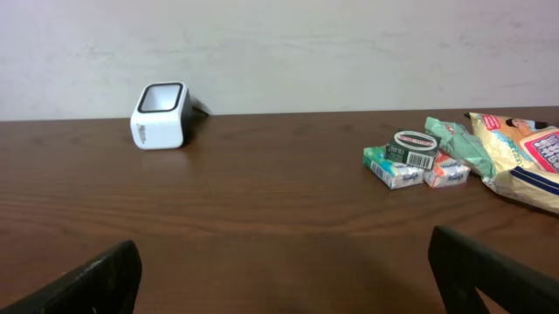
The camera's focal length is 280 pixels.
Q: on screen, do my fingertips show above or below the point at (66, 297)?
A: above
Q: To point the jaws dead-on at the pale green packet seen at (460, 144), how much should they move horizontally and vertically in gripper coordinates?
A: right by 10.1 inches / down by 3.1 inches
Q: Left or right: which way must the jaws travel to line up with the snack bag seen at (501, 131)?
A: right
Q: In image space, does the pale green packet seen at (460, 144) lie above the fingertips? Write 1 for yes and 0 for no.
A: 1
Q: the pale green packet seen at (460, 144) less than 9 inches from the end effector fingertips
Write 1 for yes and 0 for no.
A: 0
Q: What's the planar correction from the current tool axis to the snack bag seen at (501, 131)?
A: right by 12.5 inches / down by 2.5 inches
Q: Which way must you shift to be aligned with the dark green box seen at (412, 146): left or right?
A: right
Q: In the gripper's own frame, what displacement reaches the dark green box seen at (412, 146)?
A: right by 7.0 inches / down by 2.9 inches / forward by 10.8 inches
